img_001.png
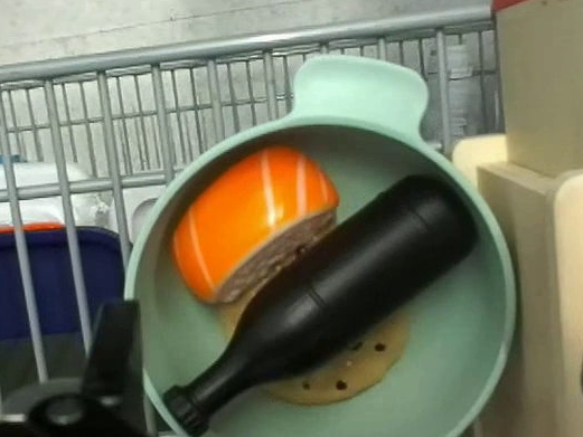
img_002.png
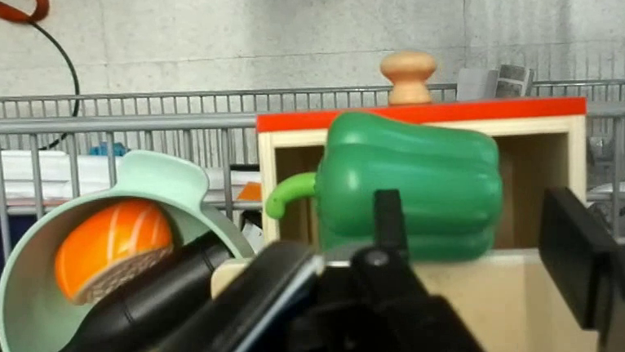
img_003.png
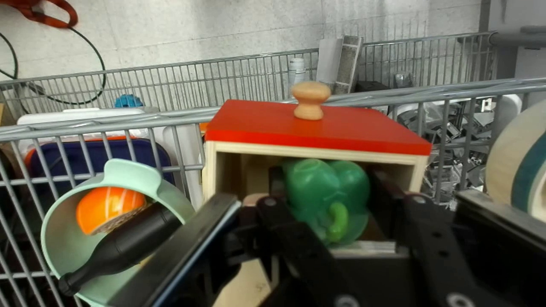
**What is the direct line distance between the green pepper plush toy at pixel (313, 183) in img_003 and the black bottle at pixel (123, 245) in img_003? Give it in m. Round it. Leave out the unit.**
0.17

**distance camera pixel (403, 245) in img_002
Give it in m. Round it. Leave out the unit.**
0.13

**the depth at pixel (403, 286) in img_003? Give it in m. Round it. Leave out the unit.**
0.08

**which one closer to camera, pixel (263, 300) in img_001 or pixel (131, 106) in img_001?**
pixel (263, 300) in img_001

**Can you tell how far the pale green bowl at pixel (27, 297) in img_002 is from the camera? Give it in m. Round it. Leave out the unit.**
0.29

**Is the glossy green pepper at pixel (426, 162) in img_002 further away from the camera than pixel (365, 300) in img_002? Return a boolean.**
True

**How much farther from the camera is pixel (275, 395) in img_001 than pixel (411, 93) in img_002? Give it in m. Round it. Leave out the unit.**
0.05

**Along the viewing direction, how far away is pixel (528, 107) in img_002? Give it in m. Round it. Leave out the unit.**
0.20

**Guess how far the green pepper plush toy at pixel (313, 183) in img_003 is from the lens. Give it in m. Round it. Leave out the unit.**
0.14

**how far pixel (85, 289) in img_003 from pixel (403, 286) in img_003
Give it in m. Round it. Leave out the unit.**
0.26

